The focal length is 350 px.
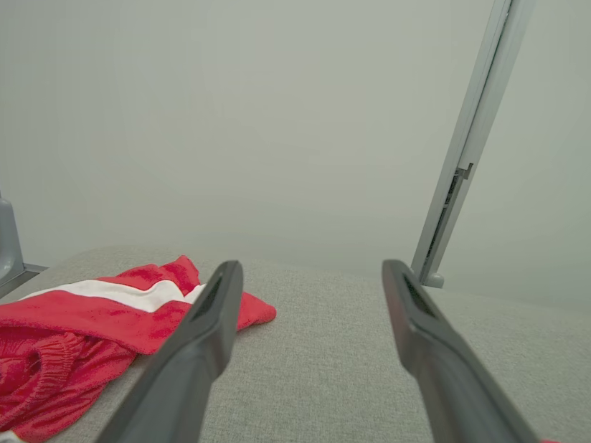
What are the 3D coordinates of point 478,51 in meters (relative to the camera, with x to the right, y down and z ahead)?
(0.340, -0.318, 0.645)

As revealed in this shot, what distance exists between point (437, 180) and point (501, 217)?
17.1 centimetres

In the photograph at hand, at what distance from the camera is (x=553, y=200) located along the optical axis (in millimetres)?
715

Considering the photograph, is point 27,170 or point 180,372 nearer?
point 180,372

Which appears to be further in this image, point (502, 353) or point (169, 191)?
point (169, 191)

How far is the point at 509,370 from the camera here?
309mm

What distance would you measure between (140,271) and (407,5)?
2.053 ft

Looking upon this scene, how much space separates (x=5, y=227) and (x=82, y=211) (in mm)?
201

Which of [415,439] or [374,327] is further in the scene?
[374,327]

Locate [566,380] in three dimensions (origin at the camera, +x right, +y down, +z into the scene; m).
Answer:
(0.261, 0.153, 0.305)

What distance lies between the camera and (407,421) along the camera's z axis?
0.793 ft

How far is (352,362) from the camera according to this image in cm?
29.3

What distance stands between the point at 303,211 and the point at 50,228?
1.954ft

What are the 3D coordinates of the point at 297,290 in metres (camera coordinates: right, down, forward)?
(0.002, 0.082, 0.406)

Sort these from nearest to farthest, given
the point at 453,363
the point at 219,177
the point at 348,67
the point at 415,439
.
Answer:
the point at 453,363
the point at 415,439
the point at 348,67
the point at 219,177

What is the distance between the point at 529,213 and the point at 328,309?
0.606 metres

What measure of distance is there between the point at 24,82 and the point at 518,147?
1.002 meters

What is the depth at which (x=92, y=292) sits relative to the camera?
278mm

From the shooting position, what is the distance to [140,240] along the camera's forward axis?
831 millimetres

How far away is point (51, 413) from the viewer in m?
0.209

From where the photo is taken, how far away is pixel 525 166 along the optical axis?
0.700m

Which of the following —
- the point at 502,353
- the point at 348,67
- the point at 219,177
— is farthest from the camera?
the point at 219,177

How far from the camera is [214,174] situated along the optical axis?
0.767m
